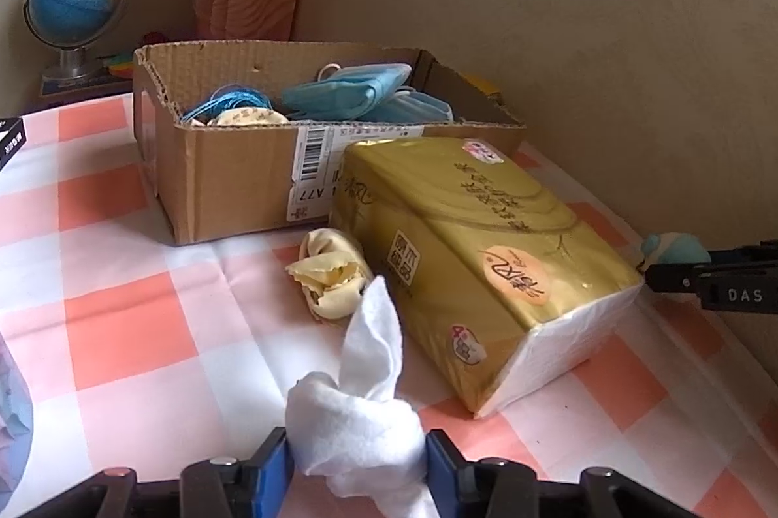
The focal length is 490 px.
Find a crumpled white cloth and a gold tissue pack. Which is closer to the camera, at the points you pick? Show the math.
Crumpled white cloth: pixel (360, 408), depth ~ 12.6 cm
Gold tissue pack: pixel (484, 258), depth ~ 18.1 cm
Comparison: 12.6 < 18.1
Closer: crumpled white cloth
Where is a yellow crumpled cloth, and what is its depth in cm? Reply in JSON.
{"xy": [330, 280], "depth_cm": 19.9}
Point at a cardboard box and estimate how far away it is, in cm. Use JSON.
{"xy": [236, 180], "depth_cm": 22.2}
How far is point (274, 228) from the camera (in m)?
0.260
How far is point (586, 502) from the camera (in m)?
0.087
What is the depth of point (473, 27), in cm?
45.6
